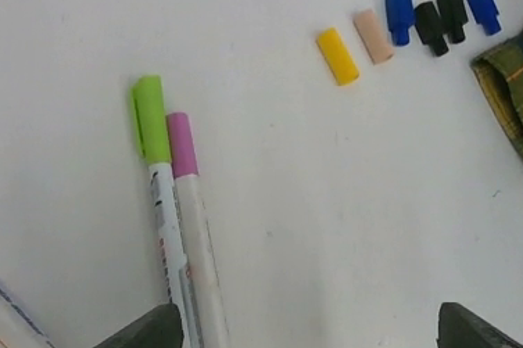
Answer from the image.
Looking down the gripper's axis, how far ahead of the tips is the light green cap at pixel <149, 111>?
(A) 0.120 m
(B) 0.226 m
(A)
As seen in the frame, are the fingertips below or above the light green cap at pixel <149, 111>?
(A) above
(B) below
(B)
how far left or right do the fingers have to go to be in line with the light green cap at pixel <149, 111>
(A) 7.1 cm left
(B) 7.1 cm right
(A)
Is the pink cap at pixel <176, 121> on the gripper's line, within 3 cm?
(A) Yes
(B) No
(B)
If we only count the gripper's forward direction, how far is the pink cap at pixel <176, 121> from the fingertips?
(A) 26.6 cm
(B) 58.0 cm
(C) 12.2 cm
(C)
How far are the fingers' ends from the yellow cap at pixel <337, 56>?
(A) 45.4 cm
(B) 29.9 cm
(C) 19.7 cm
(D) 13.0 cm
(C)
